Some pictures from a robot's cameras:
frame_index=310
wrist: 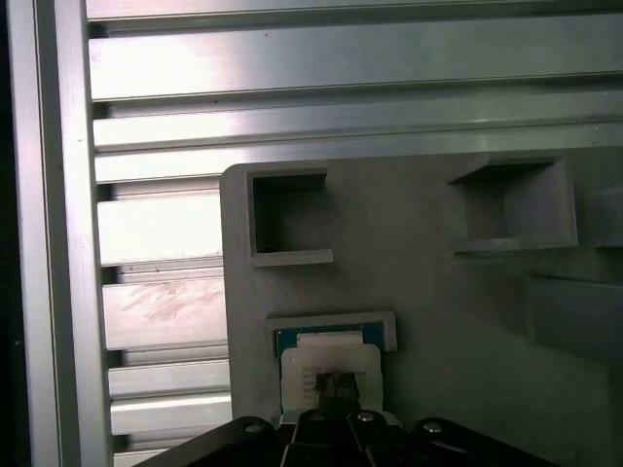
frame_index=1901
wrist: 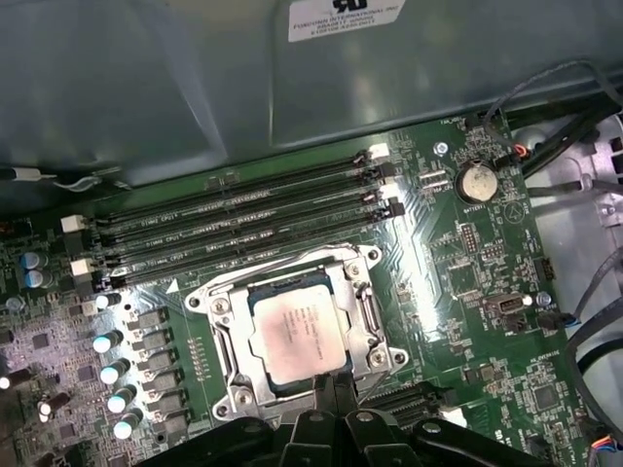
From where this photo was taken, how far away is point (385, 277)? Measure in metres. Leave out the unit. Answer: 0.206
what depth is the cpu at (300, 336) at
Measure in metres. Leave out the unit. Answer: 0.192
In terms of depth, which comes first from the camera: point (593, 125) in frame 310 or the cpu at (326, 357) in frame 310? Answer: cpu at (326, 357) in frame 310
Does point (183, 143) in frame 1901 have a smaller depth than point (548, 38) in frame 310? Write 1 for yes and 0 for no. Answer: 1
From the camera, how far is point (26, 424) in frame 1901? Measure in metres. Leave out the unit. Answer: 0.184
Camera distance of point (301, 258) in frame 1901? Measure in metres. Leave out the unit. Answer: 0.199
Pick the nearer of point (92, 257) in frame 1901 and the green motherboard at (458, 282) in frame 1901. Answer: point (92, 257) in frame 1901
